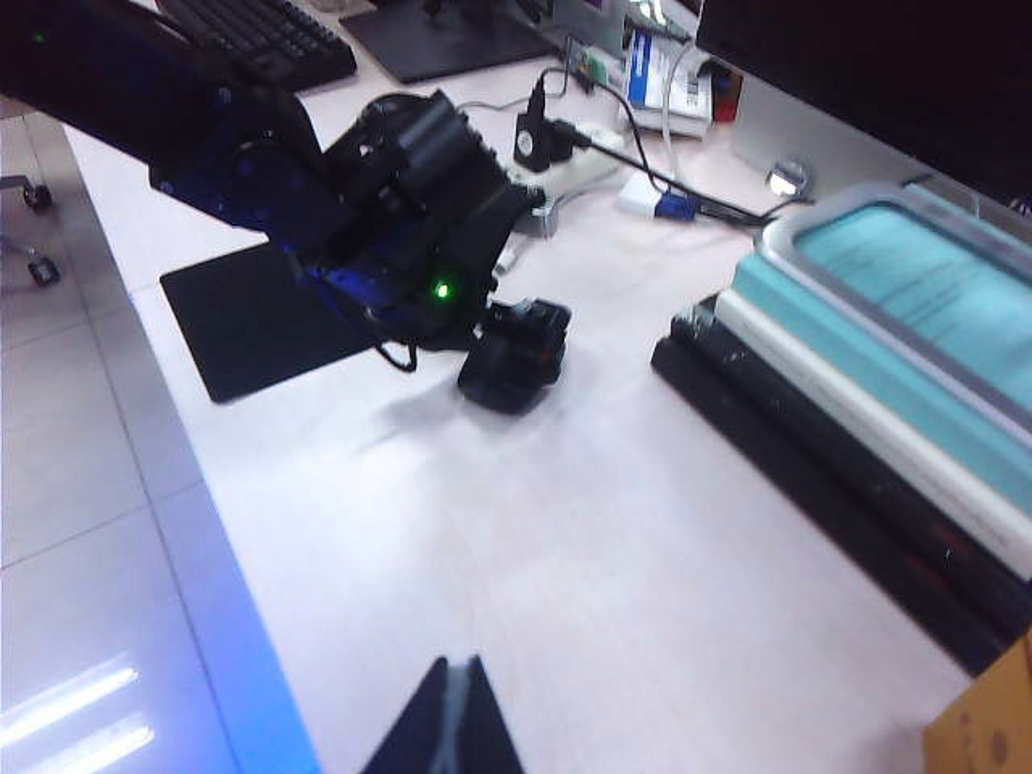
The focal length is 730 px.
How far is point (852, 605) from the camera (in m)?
0.43
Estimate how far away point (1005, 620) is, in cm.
38.7
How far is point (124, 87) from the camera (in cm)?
28.8
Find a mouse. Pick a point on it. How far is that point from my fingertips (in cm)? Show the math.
Where the fingertips would meet: at (456, 670), depth ≈ 9.6 cm
Mouse: at (495, 384), depth ≈ 50.5 cm
Forward = object depth - fingertip depth = 50.5 - 9.6 = 40.9 cm
Right of the fingertips ≈ -1.1 cm
Down from the fingertips ≈ -3.7 cm
Straight-line distance = sqrt(forward^2 + right^2 + down^2) = sqrt(40.9^2 + (-1.1)^2 + (-3.7)^2) = 41.1 cm
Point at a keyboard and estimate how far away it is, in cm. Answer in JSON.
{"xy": [257, 42], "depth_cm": 89.7}
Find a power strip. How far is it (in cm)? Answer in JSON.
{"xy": [579, 152], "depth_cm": 72.4}
